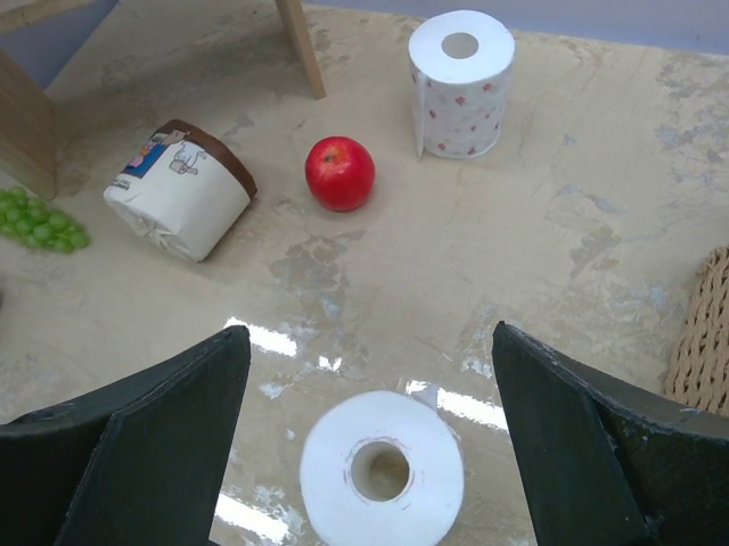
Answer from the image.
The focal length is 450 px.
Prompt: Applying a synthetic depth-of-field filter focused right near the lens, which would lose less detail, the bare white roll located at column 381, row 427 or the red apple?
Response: the bare white roll

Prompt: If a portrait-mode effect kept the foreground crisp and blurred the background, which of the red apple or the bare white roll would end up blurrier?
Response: the red apple

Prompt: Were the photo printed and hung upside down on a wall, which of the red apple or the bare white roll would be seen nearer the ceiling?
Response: the bare white roll

